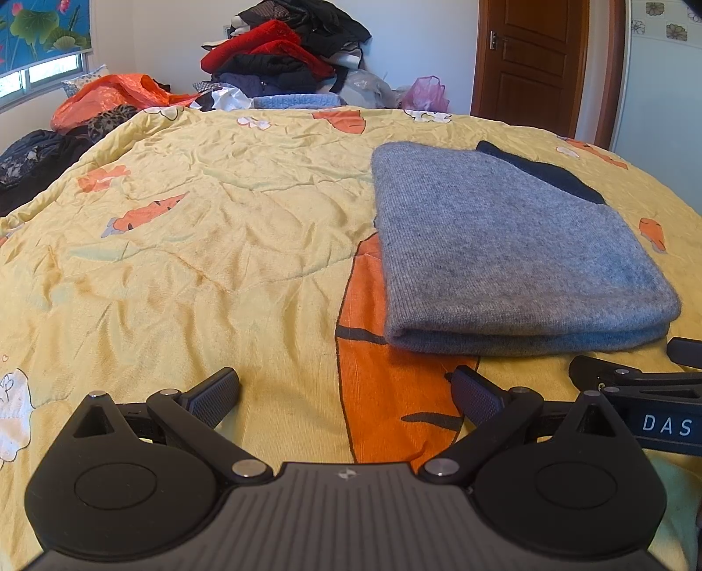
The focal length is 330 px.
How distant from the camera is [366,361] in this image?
151 millimetres

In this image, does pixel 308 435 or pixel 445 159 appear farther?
pixel 445 159

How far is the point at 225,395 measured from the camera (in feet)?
0.398

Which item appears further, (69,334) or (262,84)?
(262,84)

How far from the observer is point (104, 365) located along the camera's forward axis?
5.44 inches

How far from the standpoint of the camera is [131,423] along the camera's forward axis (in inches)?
3.07

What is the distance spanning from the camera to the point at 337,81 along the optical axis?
151.6 cm

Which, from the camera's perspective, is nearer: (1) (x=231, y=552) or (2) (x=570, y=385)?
(1) (x=231, y=552)

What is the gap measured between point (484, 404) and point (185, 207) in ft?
0.937

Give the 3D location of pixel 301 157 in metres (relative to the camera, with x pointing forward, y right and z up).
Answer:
(0.368, -0.055, 0.164)

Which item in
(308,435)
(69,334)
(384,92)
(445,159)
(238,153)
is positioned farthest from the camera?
(384,92)

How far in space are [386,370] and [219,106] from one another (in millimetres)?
792

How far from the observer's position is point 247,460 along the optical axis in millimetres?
62

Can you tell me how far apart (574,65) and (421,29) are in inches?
49.57

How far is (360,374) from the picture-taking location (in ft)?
0.478

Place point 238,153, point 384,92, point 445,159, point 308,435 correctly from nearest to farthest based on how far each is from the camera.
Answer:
1. point 308,435
2. point 445,159
3. point 238,153
4. point 384,92

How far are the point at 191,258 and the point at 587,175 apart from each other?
54.9 centimetres

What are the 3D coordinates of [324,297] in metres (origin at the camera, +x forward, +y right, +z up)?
(0.184, -0.013, -0.002)

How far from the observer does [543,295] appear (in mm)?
154

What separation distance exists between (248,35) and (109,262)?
1.609 m

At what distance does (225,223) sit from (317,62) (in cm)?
159.2

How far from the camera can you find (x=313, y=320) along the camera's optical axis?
0.170 m

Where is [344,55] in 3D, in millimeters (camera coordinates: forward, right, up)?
(1460, -16, 1307)
